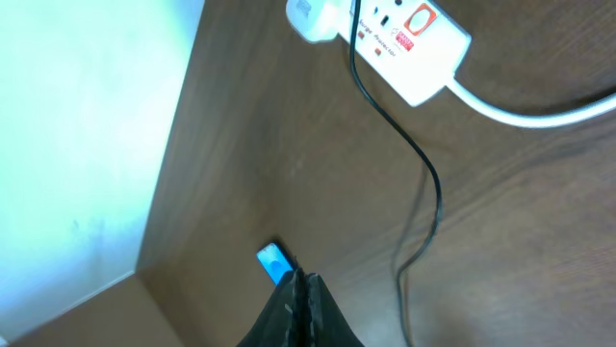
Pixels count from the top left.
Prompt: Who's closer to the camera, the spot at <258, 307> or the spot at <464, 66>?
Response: The spot at <464, 66>, I think.

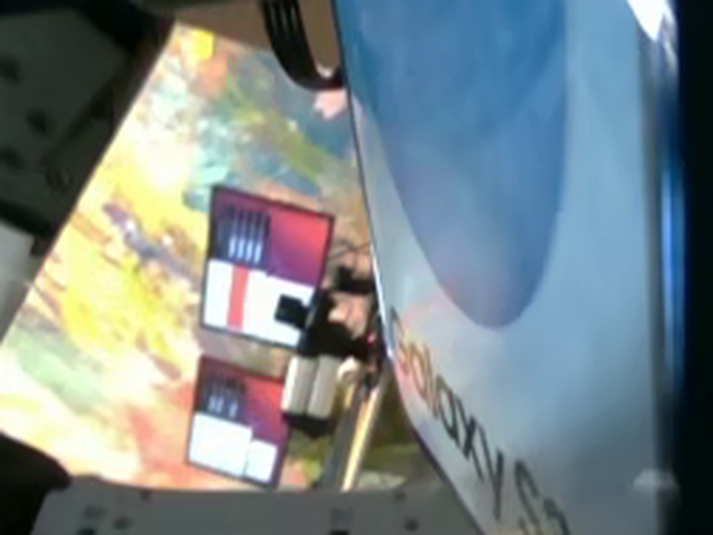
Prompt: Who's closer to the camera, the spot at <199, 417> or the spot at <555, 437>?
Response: The spot at <555, 437>, I think.

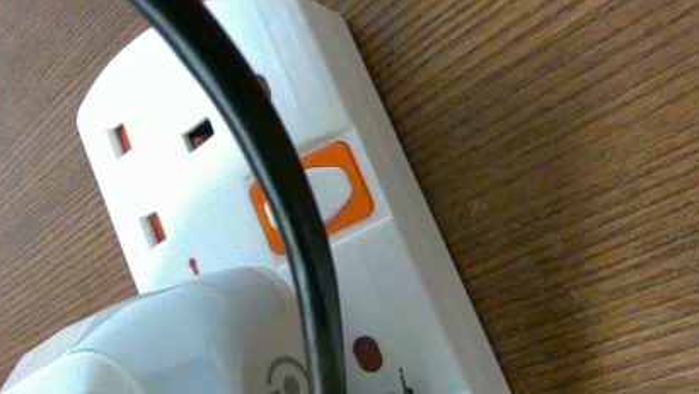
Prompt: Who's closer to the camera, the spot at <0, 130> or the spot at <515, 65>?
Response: The spot at <515, 65>, I think.

